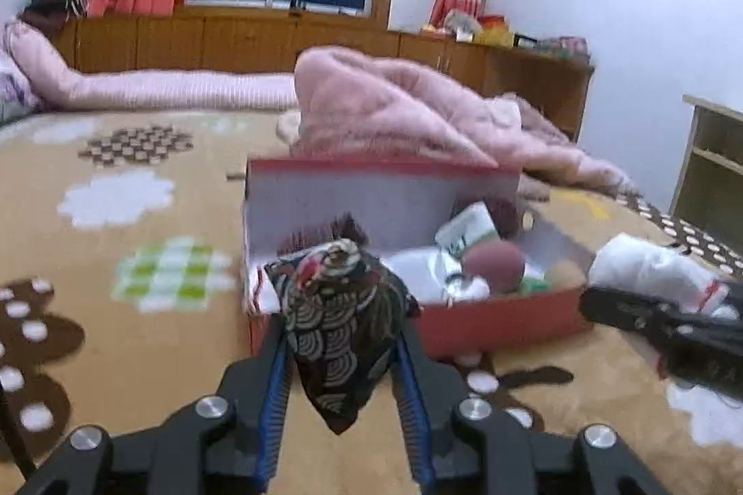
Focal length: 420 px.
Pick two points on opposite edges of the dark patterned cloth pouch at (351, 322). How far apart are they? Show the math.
Physical size ≈ 3.9 cm
Edges: (321, 245), (375, 384)
Apparent size = √((375 - 321)² + (384 - 245)²) = 149 px
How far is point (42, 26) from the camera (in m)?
1.76
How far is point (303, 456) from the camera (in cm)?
18.9
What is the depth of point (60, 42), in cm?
184.5
